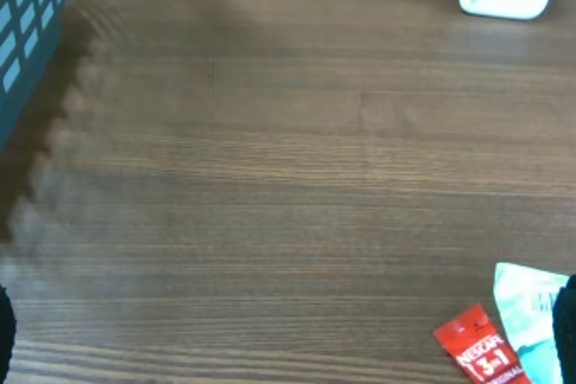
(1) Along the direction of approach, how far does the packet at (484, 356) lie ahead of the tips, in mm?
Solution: Looking down the gripper's axis, the fingertips are behind the packet at (484, 356) by 140 millimetres.
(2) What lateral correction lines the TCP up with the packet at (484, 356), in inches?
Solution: I need to move sideways to line up with the packet at (484, 356), and the move is 4.3 inches to the right.
